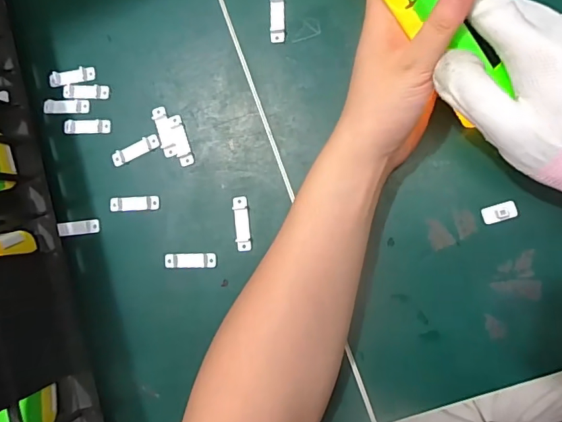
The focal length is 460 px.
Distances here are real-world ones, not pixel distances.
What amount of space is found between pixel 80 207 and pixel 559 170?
31.3cm

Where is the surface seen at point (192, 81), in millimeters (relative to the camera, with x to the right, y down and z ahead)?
(-64, -94, 327)

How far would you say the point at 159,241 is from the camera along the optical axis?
331 millimetres

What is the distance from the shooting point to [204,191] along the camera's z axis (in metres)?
0.326

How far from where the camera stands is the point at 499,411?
1.366 feet

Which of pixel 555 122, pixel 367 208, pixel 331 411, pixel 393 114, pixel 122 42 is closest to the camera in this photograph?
pixel 555 122

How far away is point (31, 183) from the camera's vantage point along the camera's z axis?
1.117 ft

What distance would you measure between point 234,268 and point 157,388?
101 millimetres

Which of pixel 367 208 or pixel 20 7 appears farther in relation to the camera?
pixel 20 7

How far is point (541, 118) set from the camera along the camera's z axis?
215 mm

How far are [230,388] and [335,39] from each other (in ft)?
0.756

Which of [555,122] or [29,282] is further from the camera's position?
[29,282]

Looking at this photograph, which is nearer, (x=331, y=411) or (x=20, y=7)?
(x=331, y=411)

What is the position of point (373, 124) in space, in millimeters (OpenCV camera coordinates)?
(50, -48, 246)

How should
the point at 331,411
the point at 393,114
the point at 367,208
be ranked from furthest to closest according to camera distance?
the point at 331,411 → the point at 367,208 → the point at 393,114

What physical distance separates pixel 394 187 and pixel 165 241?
16.5 centimetres

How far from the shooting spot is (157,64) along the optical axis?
334 mm

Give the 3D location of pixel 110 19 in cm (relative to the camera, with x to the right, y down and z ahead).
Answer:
(-12.9, -14.5, 34.0)

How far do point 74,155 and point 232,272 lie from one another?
0.152m

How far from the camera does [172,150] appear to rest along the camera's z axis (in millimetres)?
328

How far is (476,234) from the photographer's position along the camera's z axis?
288mm

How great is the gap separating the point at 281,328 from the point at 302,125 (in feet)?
0.447

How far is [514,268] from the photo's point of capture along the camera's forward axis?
283 millimetres
